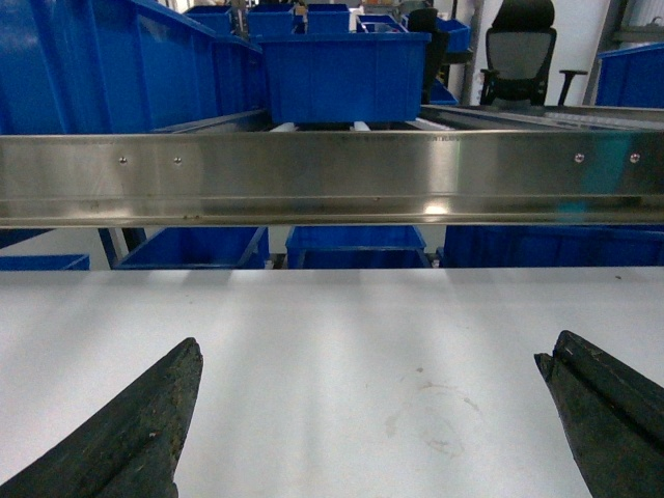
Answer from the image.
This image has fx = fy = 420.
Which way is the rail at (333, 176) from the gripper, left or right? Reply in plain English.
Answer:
With respect to the fingers, the rail at (333, 176) is located on the left.
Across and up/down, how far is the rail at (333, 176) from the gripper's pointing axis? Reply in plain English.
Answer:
The in-plane displacement from the gripper axis to the rail at (333, 176) amounts to 0.7 inches left and 3.1 inches down.
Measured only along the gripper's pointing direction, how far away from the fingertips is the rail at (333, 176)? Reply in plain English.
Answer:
The forward offset of the rail at (333, 176) from the gripper's fingertips along the gripper's pointing direction is 13.7 inches.
